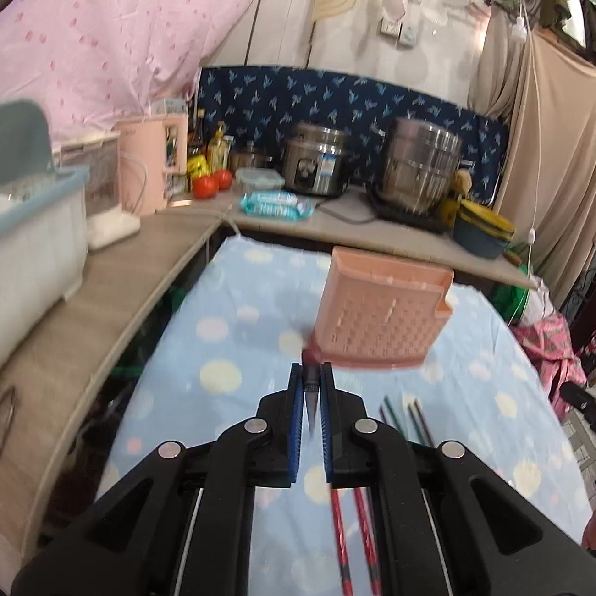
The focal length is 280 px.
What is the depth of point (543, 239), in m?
1.083
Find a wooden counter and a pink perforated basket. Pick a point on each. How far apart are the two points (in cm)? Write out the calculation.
Wooden counter: pixel (81, 330), depth ≈ 27.8 cm
Pink perforated basket: pixel (379, 317), depth ≈ 34.3 cm
Difference in the image plane ≈ 38.7 cm
Depth difference = 34.3 − 27.8 = 6.5 cm
Distance = √(difference in the image plane² + depth difference²) = √(38.7² + 6.5²) = 39.2 cm
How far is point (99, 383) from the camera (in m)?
0.240
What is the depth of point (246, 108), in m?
1.022
